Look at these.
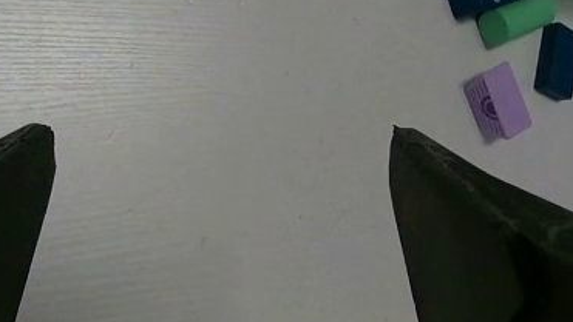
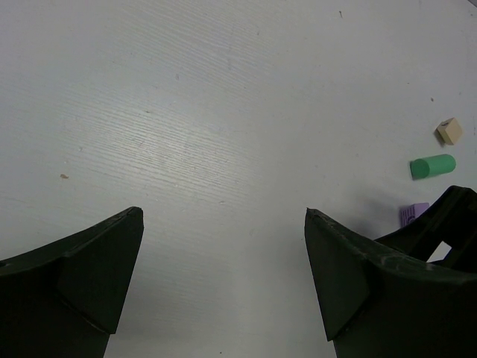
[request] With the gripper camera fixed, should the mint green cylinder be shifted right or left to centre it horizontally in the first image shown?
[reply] left
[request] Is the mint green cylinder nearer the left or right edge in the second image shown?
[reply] right
